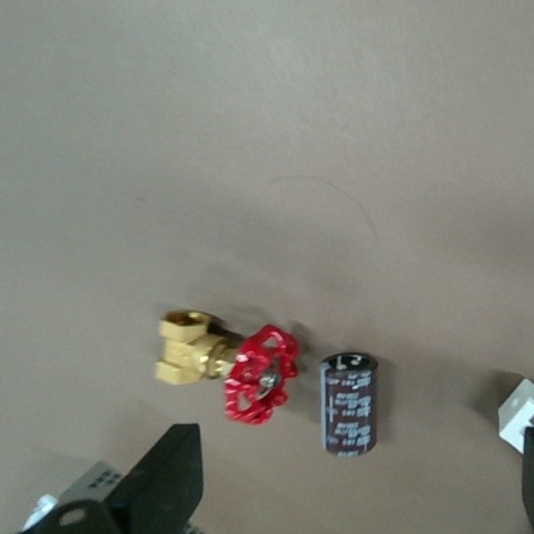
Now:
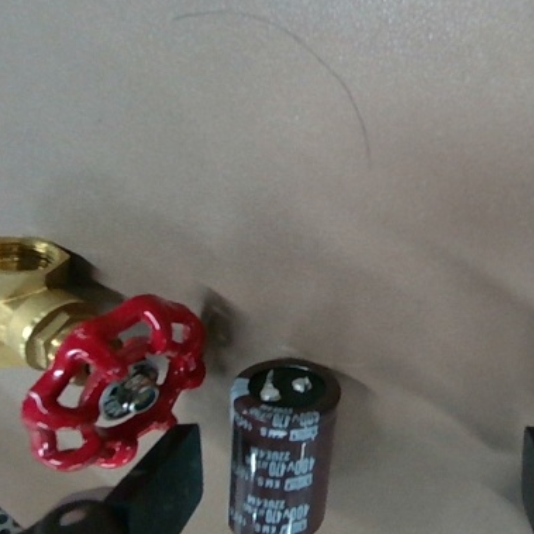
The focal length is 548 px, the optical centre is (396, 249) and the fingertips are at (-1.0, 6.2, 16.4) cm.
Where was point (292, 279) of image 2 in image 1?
[340, 307]
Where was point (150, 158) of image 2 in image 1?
[255, 254]
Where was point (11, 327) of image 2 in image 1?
[193, 356]
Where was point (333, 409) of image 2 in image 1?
[375, 370]
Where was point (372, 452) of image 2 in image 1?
[399, 398]
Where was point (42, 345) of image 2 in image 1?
[213, 364]
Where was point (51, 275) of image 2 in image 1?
[207, 326]
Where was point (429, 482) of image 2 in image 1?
[433, 409]
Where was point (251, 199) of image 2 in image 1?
[314, 268]
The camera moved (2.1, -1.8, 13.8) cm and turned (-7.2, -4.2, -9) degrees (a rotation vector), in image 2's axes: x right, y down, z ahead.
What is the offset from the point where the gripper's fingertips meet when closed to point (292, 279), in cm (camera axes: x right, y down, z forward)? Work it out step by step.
Match in image 1: (340, 307)
Lens distortion: small
Corrected for the turn = (340, 307) rotated by (7.2, 4.2, 9) degrees = (377, 232)
Shift in x = 377 - 292 = 85 px
Pixels from centre = 377 - 396 = -19 px
Depth = (focal length × move right - pixels from centre × move ahead) / shift = (548 × 2.1 - (-19) × 13.8) / 85 = (1150.8 - (-262.2)) / 85 = 1413 / 85 = 16.6 cm
Right of the camera = (x - centre x) × depth / focal length = (292 - 396) × 16.6 / 548 = -3.2 cm
Down from the camera = (y - centre y) × depth / focal length = (279 - 249) × 16.6 / 548 = 0.9 cm
From the fingertips = (right, down, depth) - fingertips = (-3.2, 0.9, 16.6) - (-1.0, 6.2, 16.4) = (-2.2, -5.3, 0.2) cm
Would closing now pinch that exact spot? no
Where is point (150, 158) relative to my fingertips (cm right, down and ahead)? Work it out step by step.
Match in image 1: (255, 254)
Lens distortion: small
Corrected for the turn = (255, 254) rotated by (7.2, 4.2, 9) degrees = (302, 167)
Shift in x = 302 - 150 = 152 px
Pixels from centre = 302 - 396 = -94 px
Depth = (focal length × move right - pixels from centre × move ahead) / shift = (548 × 2.1 - (-94) × 13.8) / 152 = (1150.8 - (-1297.2)) / 152 = 2448 / 152 = 16.1 cm
Right of the camera = (x - centre x) × depth / focal length = (150 - 396) × 16.1 / 548 = -7.2 cm
Down from the camera = (y - centre y) × depth / focal length = (158 - 249) × 16.1 / 548 = -2.7 cm
From the fingertips = (right, down, depth) - fingertips = (-7.2, -2.7, 16.1) - (-1.0, 6.2, 16.4) = (-6.2, -8.9, -0.3) cm
Would closing now pinch that exact spot? no
